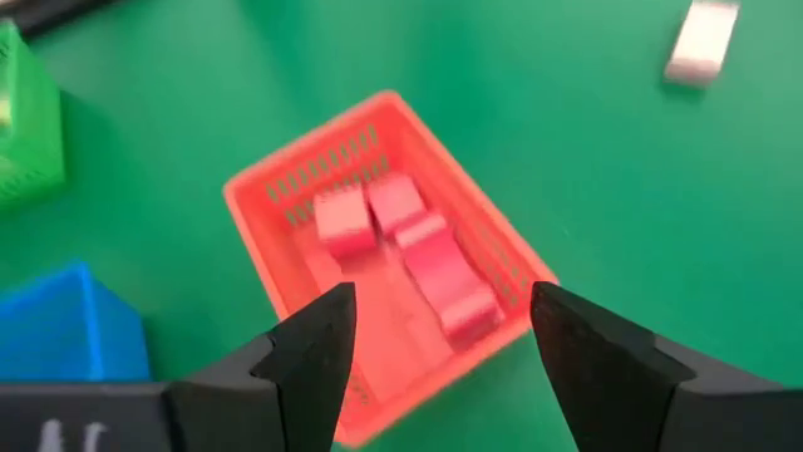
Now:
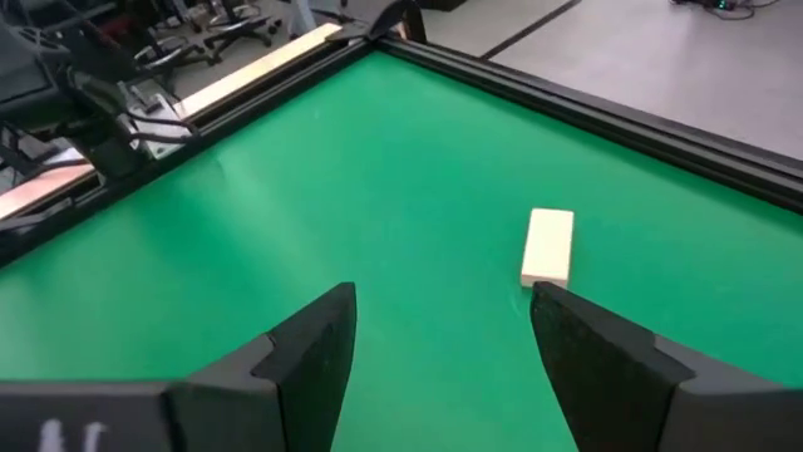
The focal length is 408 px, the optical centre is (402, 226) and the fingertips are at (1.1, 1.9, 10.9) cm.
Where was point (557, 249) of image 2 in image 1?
[715, 41]
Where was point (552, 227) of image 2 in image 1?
[711, 24]
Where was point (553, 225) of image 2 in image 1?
[712, 23]
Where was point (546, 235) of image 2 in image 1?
[705, 26]
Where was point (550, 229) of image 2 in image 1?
[708, 25]
